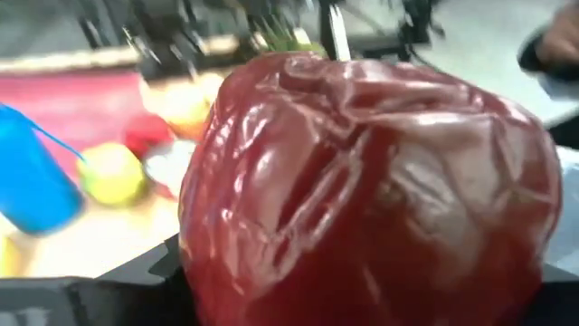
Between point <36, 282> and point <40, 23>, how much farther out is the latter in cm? Roughly 307.3 centimetres.
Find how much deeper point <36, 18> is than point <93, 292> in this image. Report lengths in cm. Roughly 307.8 centimetres.
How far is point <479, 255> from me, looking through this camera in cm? Roughly 5.2 centimetres.
